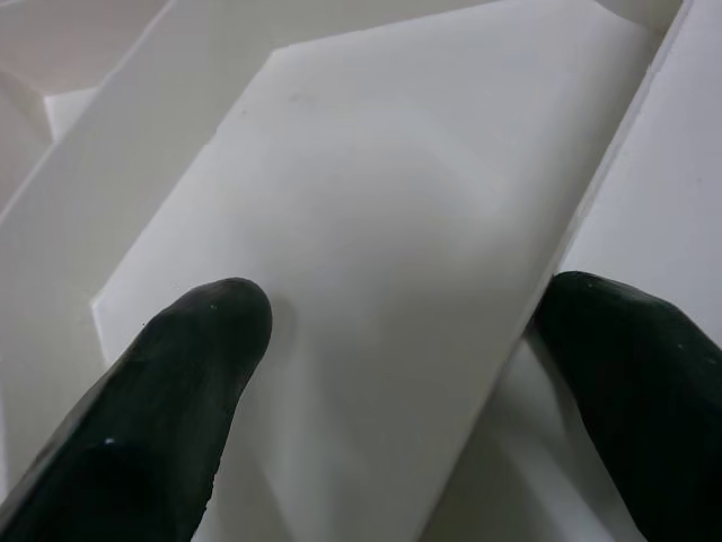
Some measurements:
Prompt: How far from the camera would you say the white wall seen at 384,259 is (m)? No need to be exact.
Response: 0.12 meters from the camera.

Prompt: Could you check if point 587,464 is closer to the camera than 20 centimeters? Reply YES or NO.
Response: YES

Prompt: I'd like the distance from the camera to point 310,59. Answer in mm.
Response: Looks like 165 millimeters.

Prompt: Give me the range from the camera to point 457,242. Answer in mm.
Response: Roughly 113 millimeters.

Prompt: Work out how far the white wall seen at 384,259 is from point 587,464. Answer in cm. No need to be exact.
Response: My estimate is 6 centimeters.

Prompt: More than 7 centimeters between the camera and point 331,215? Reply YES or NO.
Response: YES

